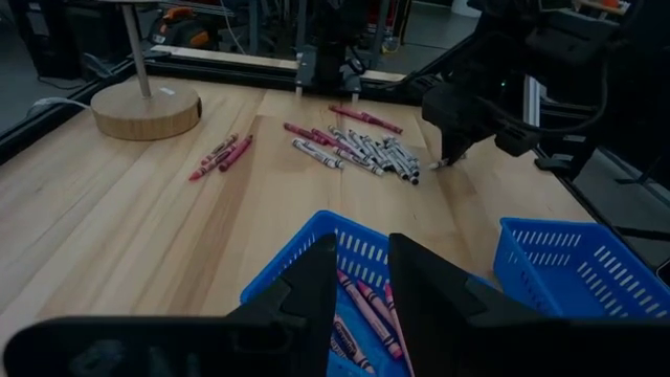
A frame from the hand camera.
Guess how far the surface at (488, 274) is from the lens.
approx. 34.0 centimetres
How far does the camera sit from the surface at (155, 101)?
approx. 47.9 centimetres
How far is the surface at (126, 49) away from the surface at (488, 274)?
approx. 291.8 centimetres
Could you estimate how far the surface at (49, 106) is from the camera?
approx. 45.9 centimetres
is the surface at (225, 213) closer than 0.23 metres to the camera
no
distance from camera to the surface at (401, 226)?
approx. 38.2 centimetres
